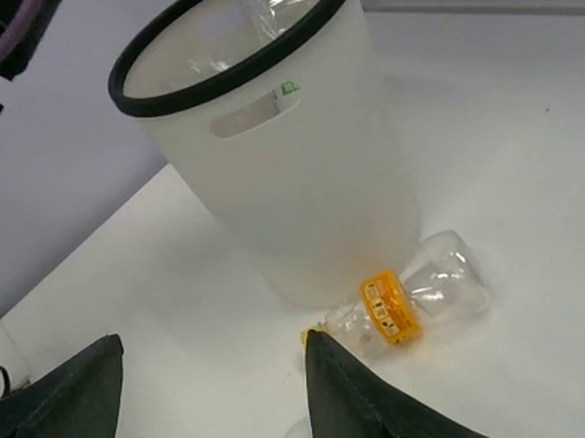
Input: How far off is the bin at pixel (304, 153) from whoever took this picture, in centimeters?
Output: 39.3 centimeters
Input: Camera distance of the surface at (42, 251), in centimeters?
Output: 77.3 centimeters
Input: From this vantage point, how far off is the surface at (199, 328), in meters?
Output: 0.560 meters
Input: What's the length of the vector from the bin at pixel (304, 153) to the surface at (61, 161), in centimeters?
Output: 48.3 centimeters
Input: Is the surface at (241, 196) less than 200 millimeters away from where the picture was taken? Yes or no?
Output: No
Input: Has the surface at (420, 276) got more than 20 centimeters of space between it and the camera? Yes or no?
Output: Yes
